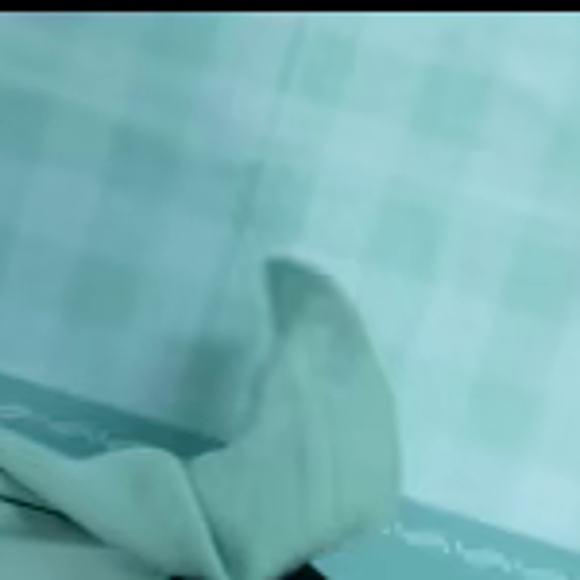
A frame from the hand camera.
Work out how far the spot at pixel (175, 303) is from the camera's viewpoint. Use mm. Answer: That's 515 millimetres.
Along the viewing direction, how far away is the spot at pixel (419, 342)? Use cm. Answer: It's roughly 52.3 centimetres from the lens.
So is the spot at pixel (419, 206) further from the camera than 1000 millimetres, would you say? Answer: No
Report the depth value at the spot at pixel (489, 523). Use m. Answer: Depth: 0.510 metres.
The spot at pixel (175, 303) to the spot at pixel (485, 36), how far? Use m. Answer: It's about 0.245 metres.
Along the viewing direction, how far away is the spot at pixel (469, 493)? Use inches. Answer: It's about 20.1 inches away.
